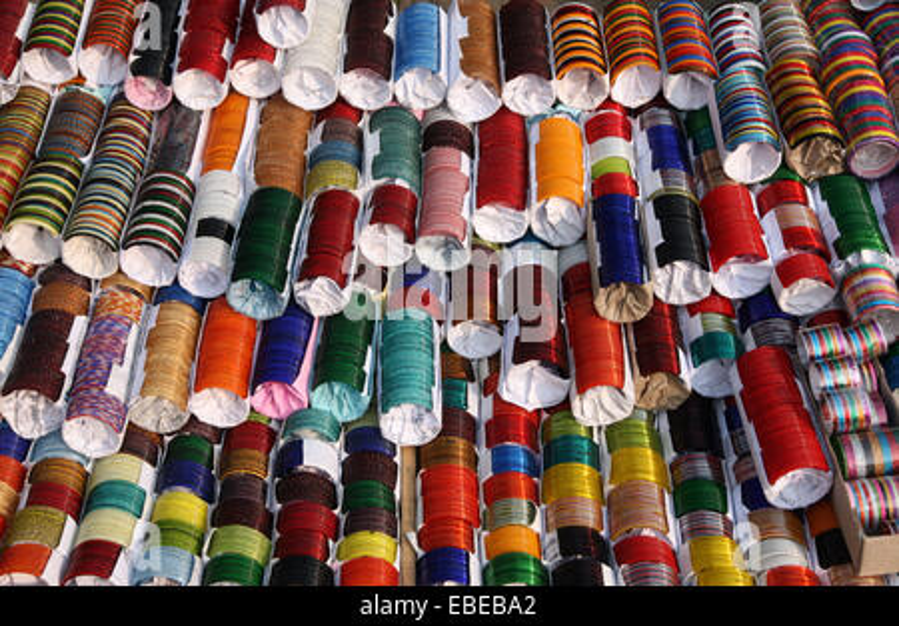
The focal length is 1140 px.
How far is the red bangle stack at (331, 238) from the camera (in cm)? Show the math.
Edges: (341, 189), (324, 278)
Physical size ≈ 29.2 cm
Size in pixels = √((341 − 324)² + (278 − 189)²) = 91 px
Depth = focal length × physical size ÷ size in pixels = 1140 × 29.2 ÷ 91 = 365.8 cm
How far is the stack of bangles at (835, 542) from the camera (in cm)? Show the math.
Edges: (815, 503), (874, 585)
Physical size ≈ 29.9 cm
Size in pixels = √((874 − 815)² + (585 − 503)²) = 101 px
Depth = focal length × physical size ÷ size in pixels = 1140 × 29.9 ÷ 101 = 337.5 cm
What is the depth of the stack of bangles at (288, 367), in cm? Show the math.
Edges: (291, 300), (276, 420)
Physical size ≈ 38.7 cm
Size in pixels = √((291 − 276)² + (420 − 300)²) = 121 px
Depth = focal length × physical size ÷ size in pixels = 1140 × 38.7 ÷ 121 = 364.6 cm
